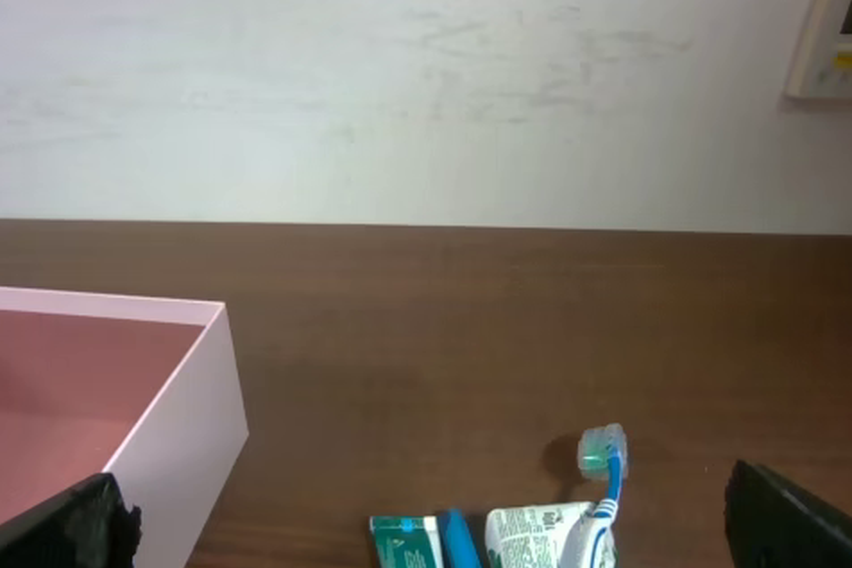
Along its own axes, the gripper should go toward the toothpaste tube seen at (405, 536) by 0.0 centimetres right and 14.9 centimetres down.
